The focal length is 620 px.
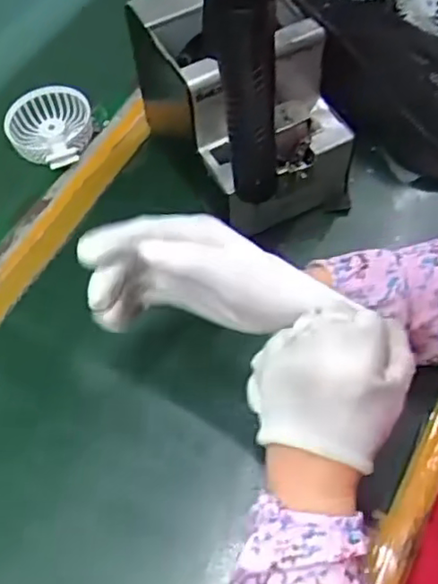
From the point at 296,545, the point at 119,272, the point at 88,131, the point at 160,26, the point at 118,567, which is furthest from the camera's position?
the point at 88,131

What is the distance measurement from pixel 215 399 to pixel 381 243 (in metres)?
0.214

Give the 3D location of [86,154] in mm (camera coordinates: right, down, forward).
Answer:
(-135, -140, 630)

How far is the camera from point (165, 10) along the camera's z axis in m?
0.509

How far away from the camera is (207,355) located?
0.500 metres

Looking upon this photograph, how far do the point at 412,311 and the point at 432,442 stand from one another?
0.105 meters

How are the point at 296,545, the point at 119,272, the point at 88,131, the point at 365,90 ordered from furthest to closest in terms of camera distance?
the point at 88,131
the point at 365,90
the point at 119,272
the point at 296,545

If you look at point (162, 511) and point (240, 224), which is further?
point (240, 224)

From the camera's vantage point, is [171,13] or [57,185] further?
[57,185]

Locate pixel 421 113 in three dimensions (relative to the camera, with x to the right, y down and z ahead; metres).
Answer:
(0.195, -0.172, 0.600)

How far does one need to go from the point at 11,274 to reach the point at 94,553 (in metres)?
0.257

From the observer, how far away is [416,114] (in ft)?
1.970

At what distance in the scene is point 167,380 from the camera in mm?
497

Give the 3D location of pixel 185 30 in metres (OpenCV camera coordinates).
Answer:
(-0.028, -0.218, 0.519)

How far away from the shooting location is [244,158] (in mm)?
450

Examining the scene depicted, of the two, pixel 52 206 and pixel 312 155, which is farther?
pixel 52 206

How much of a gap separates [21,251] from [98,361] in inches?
5.55

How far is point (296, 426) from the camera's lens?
0.359m

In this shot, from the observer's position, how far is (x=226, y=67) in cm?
38.5

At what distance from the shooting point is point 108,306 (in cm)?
39.4

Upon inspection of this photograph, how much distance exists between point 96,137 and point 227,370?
30.3 centimetres

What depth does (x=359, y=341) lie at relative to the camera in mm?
353

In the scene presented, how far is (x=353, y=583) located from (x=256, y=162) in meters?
0.285
